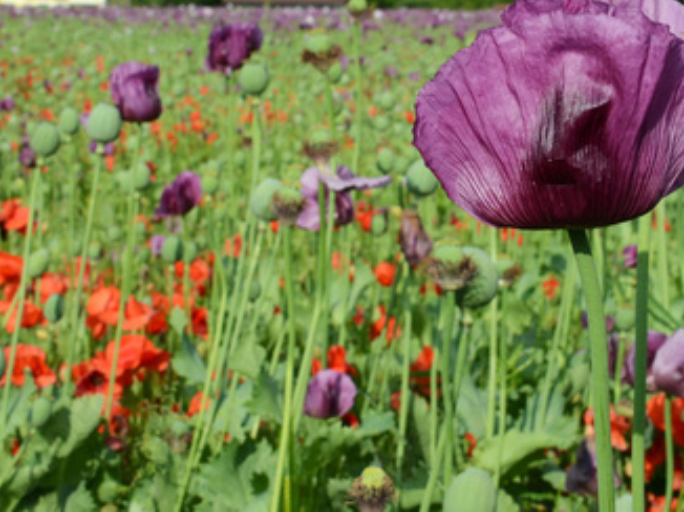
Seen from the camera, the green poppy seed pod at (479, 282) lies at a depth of 89 cm.
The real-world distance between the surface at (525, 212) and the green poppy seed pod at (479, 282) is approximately 6 cm.
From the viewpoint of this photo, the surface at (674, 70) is 86 cm away.
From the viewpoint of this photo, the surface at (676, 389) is 90 cm away.
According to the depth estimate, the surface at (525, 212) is 86 cm from the camera.
